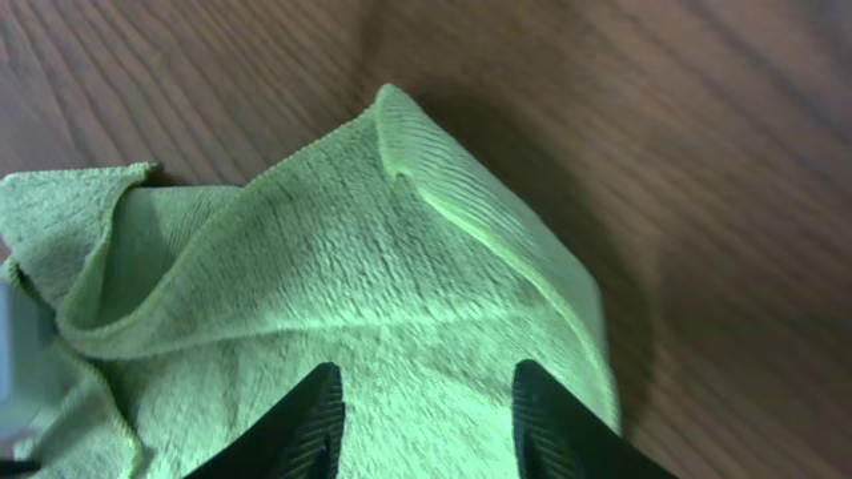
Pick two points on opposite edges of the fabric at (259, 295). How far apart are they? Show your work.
True size ≈ 20.2 cm
Endpoints: (55, 310), (586, 272)
Size in pixels = √((586 − 55)² + (310 − 272)²) = 532 px
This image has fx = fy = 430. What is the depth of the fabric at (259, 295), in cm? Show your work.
Depth = focal length × true size / size in pixels = 430 × 20.2 / 532 = 16.3 cm
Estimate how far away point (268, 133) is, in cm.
19.3
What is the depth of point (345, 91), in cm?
18.3
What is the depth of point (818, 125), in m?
0.14
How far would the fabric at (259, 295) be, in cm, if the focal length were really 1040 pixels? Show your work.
Depth = focal length × true size / size in pixels = 1040 × 20.2 / 532 = 39.5 cm
